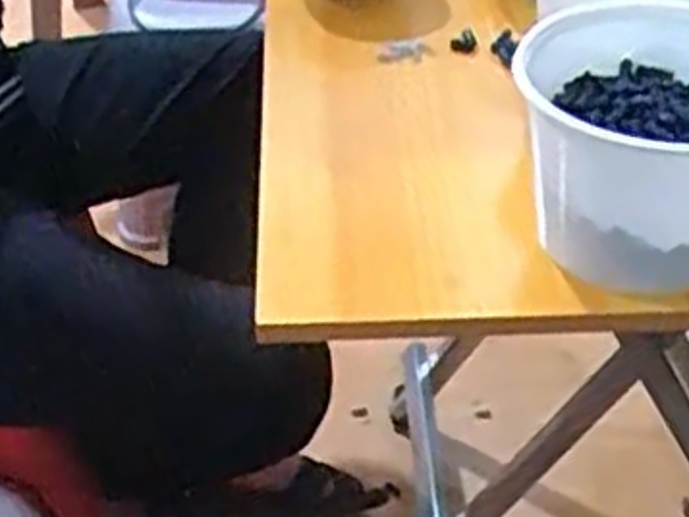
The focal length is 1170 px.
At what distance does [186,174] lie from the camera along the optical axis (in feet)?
4.049

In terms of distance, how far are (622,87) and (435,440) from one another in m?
0.618

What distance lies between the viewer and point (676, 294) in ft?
2.238

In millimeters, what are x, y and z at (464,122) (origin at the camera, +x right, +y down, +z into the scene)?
(94, -106, 924)

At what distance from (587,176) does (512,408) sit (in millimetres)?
702

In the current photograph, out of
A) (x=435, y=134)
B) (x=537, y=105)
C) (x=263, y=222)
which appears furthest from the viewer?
(x=435, y=134)

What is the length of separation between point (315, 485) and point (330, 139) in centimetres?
45.8

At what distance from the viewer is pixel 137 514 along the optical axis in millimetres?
1135

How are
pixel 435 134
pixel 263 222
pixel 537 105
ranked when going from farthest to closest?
pixel 435 134 → pixel 263 222 → pixel 537 105

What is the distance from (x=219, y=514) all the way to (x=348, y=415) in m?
0.251

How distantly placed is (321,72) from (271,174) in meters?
0.151

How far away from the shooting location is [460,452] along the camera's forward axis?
4.166ft

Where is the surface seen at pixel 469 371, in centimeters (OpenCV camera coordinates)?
(14.1, 12.7, 130.2)

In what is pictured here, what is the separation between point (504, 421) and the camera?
53.06 inches

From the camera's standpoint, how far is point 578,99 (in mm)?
740

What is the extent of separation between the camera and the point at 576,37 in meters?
0.733

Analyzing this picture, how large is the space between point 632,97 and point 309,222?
0.228 metres

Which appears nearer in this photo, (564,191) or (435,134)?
(564,191)

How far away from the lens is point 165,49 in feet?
3.930

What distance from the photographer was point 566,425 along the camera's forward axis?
3.332ft

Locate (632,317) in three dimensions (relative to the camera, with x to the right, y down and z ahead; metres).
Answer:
(0.170, 0.035, 0.685)

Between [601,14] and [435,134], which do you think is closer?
[601,14]

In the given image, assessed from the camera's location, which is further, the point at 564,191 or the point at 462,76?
the point at 462,76
